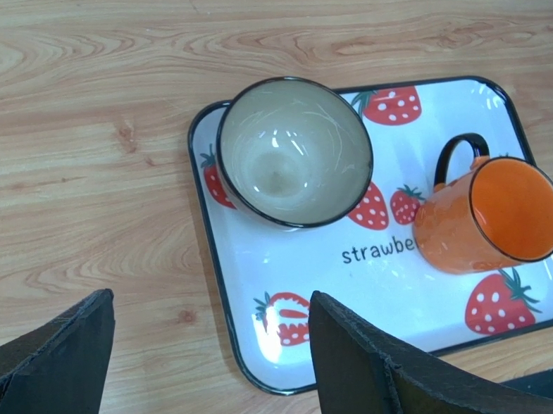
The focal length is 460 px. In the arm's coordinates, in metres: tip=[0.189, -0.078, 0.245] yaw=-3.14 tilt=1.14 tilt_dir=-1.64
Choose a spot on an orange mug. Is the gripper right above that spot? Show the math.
Orange mug: at (475, 219)
Where the gripper would land: (164, 342)
Error right in the image ≈ 0.233 m
Error up in the image ≈ 0.094 m
Image right, in the arm's axes = (cos(yaw), sin(yaw)) = (cos(-3.14), sin(-3.14)) = (-1.000, -0.002)
Image up, in the arm's axes = (-sin(yaw), cos(yaw)) = (0.002, -1.000)
Move = error right × image right + error up × image up = 0.233 × (-1.000, -0.002) + 0.094 × (0.002, -1.000) = (-0.233, -0.094) m
New position = tip + move = (0.189, -0.078) + (-0.233, -0.094) = (-0.044, -0.172) m
Distance to move = √((-0.233)² + (-0.094)²) = 0.251 m
Lined up (within 0.02 m)? 0.251 ≥ 0.02, so no
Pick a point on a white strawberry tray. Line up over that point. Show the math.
White strawberry tray: at (352, 260)
Where the gripper would land: (164, 342)
Error right in the image ≈ 0.170 m
Error up in the image ≈ 0.078 m
Image right, in the arm's axes = (cos(yaw), sin(yaw)) = (cos(-3.14), sin(-3.14)) = (-1.000, -0.002)
Image up, in the arm's axes = (-sin(yaw), cos(yaw)) = (0.002, -1.000)
Move = error right × image right + error up × image up = 0.170 × (-1.000, -0.002) + 0.078 × (0.002, -1.000) = (-0.170, -0.078) m
New position = tip + move = (0.189, -0.078) + (-0.170, -0.078) = (0.019, -0.156) m
Distance to move = √((-0.170)² + (-0.078)²) = 0.187 m
Lined up before the move (within 0.02 m)? 0.187 ≥ 0.02, so no
